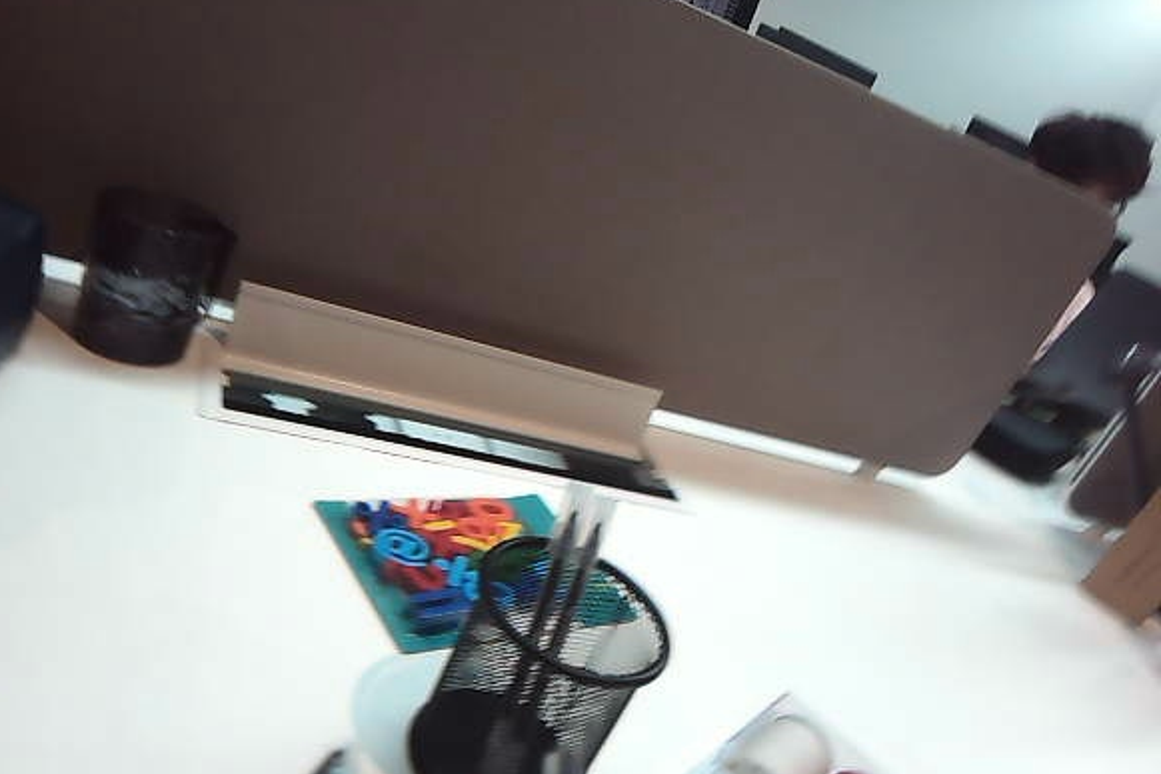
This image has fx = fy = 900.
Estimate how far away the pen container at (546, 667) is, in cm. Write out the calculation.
Real size ≈ 7.3 cm
Edges: (452, 656), (611, 725)
Apparent size = √((611 − 452)² + (725 − 656)²) = 173 px
Distance from the camera = focal length × real size ÷ apparent size = 900 × 7.3 ÷ 173 = 38.0 cm
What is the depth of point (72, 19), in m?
0.568
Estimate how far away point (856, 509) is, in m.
0.903
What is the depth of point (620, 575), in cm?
42.9
